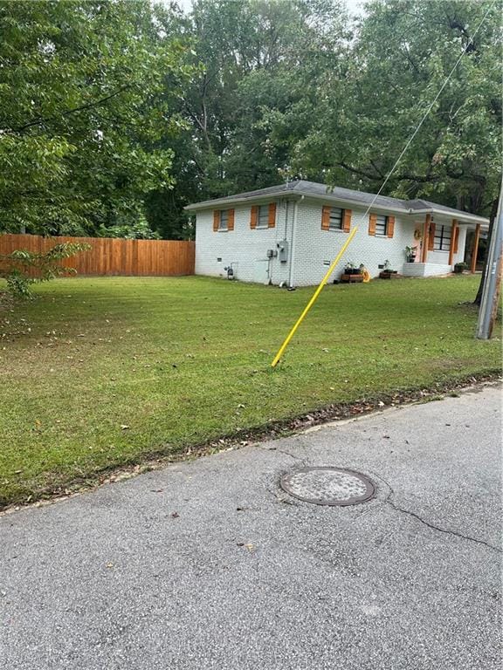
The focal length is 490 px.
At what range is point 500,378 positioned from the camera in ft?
21.3

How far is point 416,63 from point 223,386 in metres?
9.86

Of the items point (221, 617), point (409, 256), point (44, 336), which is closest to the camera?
point (221, 617)

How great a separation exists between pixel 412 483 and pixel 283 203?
15.8 metres

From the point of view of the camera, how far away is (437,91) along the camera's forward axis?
9773 mm

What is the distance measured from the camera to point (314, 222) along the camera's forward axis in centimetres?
1845

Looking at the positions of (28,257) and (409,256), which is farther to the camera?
(409,256)

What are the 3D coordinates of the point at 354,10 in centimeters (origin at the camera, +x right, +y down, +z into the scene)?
(274, -858, 1295)

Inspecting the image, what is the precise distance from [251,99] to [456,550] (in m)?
31.1

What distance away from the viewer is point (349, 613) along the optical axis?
208 cm

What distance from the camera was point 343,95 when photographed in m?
11.6

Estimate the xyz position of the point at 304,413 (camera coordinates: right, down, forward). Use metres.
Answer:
(0.51, 0.75, 4.71)

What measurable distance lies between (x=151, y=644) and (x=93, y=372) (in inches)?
165

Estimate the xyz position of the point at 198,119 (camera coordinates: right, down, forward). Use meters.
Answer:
(-3.69, -15.03, 34.19)

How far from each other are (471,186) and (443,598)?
49.2 feet

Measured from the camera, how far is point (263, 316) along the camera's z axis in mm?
10695

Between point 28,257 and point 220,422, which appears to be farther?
point 28,257

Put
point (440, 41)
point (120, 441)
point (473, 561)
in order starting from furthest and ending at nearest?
1. point (440, 41)
2. point (120, 441)
3. point (473, 561)

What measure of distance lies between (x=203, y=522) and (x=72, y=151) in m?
6.78

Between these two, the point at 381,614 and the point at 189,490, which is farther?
the point at 189,490

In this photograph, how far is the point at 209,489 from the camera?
10.4ft

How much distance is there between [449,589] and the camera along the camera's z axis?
226cm

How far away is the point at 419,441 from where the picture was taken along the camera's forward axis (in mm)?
4195
